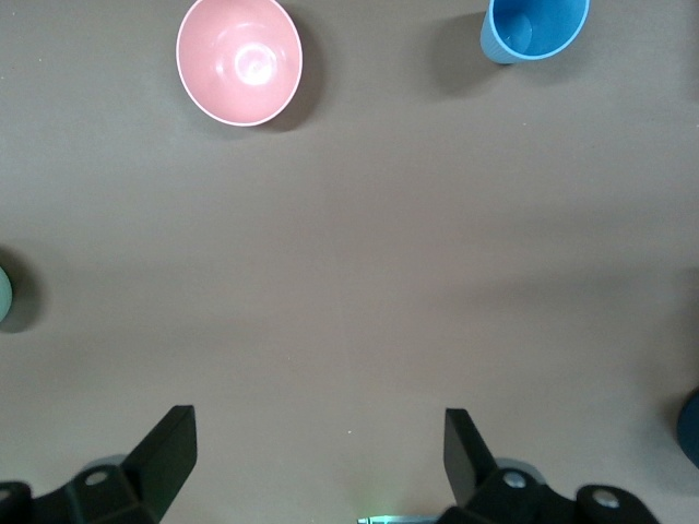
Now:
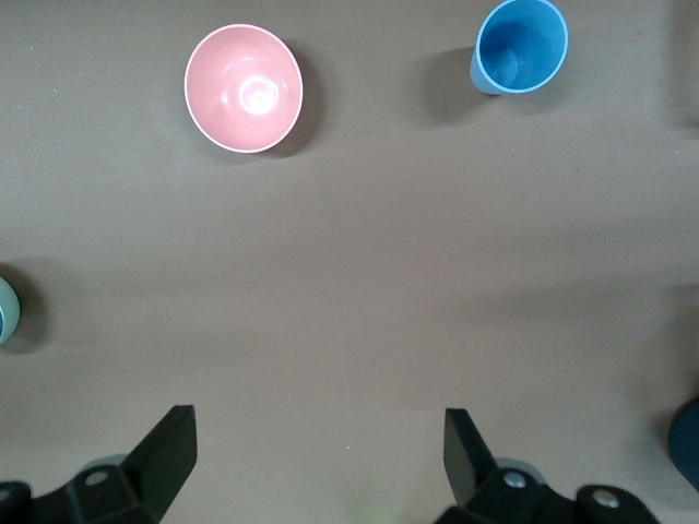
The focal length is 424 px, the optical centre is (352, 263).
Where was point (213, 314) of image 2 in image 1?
[210, 296]
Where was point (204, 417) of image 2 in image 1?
[205, 403]
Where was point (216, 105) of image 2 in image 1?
[211, 75]
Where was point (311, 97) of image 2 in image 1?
[312, 66]
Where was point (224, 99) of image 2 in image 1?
[219, 69]
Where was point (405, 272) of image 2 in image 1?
[410, 252]
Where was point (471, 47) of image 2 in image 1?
[482, 12]
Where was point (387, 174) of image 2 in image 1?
[391, 149]
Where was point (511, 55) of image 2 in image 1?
[525, 20]
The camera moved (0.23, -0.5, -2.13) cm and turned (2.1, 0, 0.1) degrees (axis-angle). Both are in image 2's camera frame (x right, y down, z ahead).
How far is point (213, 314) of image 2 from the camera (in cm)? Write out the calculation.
In image 1: (210, 296)
Lens distortion: small
Corrected for the turn = (210, 296) rotated by (-2.1, 0, -0.1) degrees = (210, 312)
Shift in x = 210 − 213 = -3 px, too small to triangulate
Depth ≈ 59.3 cm
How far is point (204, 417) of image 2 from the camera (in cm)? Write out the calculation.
In image 1: (205, 403)
Lens distortion: small
Corrected for the turn = (205, 403) rotated by (-2.1, 0, -0.1) degrees = (203, 421)
Shift in y = 421 − 417 = 4 px, too small to triangulate
Depth ≈ 63.6 cm
